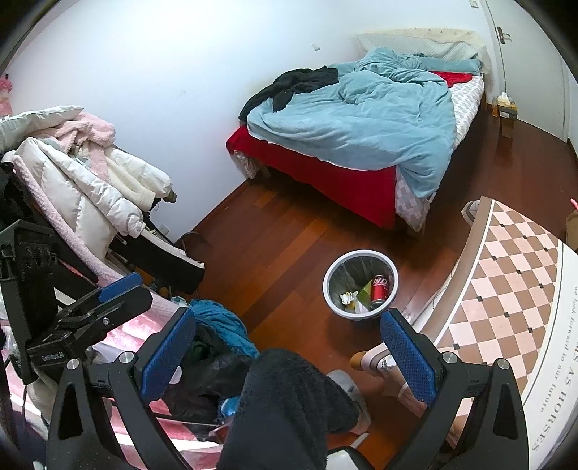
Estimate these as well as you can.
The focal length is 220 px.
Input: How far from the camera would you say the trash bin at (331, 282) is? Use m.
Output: 0.76
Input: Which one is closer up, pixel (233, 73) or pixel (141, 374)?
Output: pixel (141, 374)
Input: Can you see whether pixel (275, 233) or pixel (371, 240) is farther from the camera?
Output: pixel (275, 233)
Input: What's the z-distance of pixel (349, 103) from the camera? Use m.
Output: 1.03
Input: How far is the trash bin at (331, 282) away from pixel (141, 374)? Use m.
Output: 0.74
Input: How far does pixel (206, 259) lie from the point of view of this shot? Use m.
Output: 1.56
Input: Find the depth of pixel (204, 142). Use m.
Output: 1.57
